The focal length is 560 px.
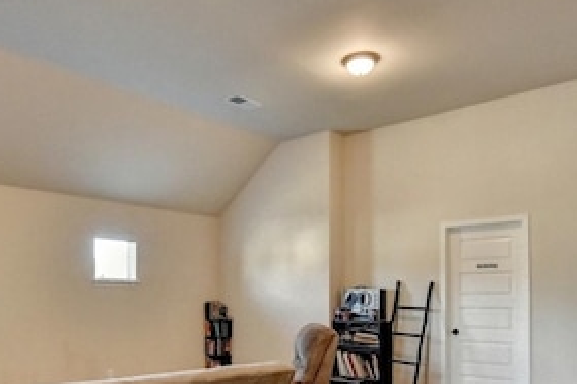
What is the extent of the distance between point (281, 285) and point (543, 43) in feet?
12.9

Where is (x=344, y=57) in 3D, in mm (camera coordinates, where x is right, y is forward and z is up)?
(439, 5027, 1084)

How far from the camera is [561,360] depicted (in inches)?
214

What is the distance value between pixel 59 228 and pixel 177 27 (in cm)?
307

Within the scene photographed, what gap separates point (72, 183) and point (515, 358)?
5.14 metres

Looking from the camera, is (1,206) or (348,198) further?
(348,198)

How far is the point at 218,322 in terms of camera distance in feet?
25.0

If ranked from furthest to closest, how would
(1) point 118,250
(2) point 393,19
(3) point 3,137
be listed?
1. (1) point 118,250
2. (3) point 3,137
3. (2) point 393,19

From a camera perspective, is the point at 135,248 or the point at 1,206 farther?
the point at 135,248

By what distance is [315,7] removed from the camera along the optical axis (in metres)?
4.19

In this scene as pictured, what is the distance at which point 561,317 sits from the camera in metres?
5.49

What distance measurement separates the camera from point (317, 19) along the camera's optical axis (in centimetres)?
436

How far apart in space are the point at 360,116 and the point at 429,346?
2707 millimetres

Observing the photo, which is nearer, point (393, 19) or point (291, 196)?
point (393, 19)

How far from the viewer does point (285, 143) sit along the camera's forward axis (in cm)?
754

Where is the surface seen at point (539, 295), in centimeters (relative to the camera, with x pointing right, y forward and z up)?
(244, 567, -106)

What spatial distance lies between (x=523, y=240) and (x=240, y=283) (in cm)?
362

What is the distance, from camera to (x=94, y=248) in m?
6.58

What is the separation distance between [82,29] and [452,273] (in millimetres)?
4419

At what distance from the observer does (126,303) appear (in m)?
6.78

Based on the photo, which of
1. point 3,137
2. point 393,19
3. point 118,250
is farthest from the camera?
point 118,250

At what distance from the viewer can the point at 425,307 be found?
629cm

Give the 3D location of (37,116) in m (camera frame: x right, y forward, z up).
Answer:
(-2.44, 5.35, 0.71)
